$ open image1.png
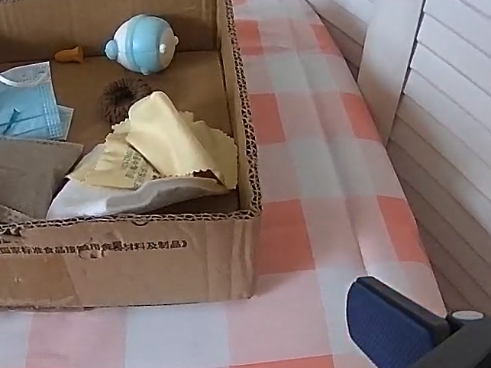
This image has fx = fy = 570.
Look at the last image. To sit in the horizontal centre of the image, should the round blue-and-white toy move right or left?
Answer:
Right.
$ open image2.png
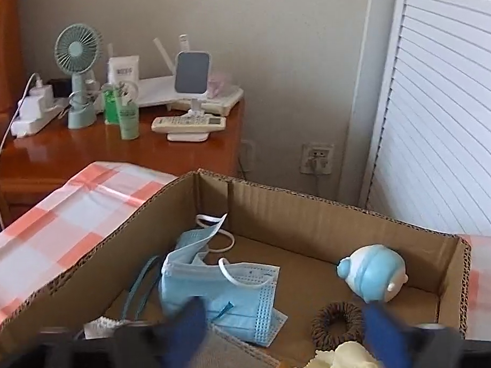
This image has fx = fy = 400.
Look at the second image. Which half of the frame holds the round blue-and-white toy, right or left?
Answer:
Right.
